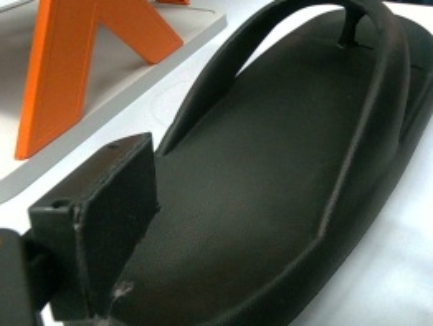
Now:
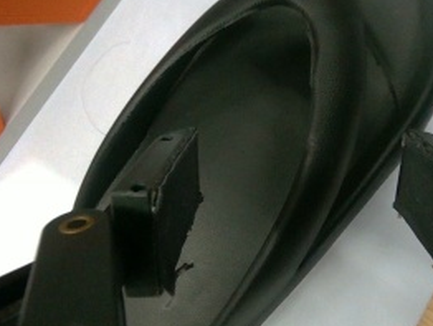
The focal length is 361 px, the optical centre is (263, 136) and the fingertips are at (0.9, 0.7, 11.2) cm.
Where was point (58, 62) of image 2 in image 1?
[134, 84]
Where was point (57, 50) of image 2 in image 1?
[133, 77]
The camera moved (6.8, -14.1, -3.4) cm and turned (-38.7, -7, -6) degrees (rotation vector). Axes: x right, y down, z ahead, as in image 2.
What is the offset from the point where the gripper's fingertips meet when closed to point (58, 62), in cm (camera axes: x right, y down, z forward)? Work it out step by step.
Same point in image 1: (134, 84)
Lens distortion: small
Corrected for the turn = (134, 84) rotated by (38.7, 7, 6) degrees = (162, -258)
Shift in y = -258 − 62 = -320 px
Pixels from centre = -258 − 136 = -394 px
Depth = (focal length × move down − pixels from centre × move ahead) ÷ shift = (361 × (-14.1) − (-394) × (-3.4)) ÷ (-320) = (-5090.1 − 1339.6) ÷ (-320) = -6429.7 ÷ (-320) = 20.1 cm
Right of the camera = (x − centre x) × depth ÷ focal length = (58 − 263) × 20.1 ÷ 361 = -11.4 cm
Down from the camera = (y − centre y) × depth ÷ focal length = (62 − 136) × 20.1 ÷ 361 = -4.1 cm
From the fingertips = (right, down, depth) − fingertips = (-11.4, -4.1, 20.1) − (0.9, 0.7, 11.2) = (-12.3, -4.8, 8.9) cm
Would closing now pinch that exact spot? no
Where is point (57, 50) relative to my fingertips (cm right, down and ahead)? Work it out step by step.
Same point in image 1: (133, 77)
Lens distortion: small
Corrected for the turn = (133, 77) rotated by (38.7, 7, 6) degrees = (160, -273)
Shift in y = -273 − 50 = -323 px
Pixels from centre = -273 − 136 = -409 px
Depth = (focal length × move down − pixels from centre × move ahead) ÷ shift = (361 × (-14.1) − (-409) × (-3.4)) ÷ (-323) = (-5090.1 − 1390.6) ÷ (-323) = -6480.7 ÷ (-323) = 20.1 cm
Right of the camera ≈ -11.6 cm
Down from the camera ≈ -4.9 cm
From the fingertips = (right, down, depth) − fingertips = (-11.6, -4.9, 20.1) − (0.9, 0.7, 11.2) = (-12.5, -5.6, 8.9) cm
Would closing now pinch that exact spot? no
